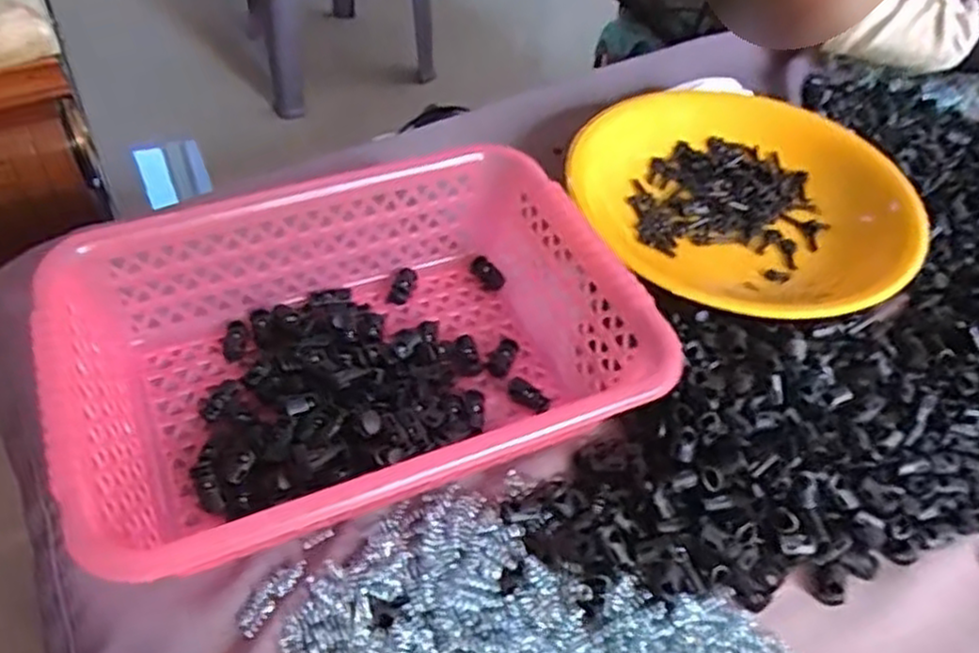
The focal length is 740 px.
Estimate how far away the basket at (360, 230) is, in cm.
41.9
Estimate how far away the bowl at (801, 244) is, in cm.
54.4
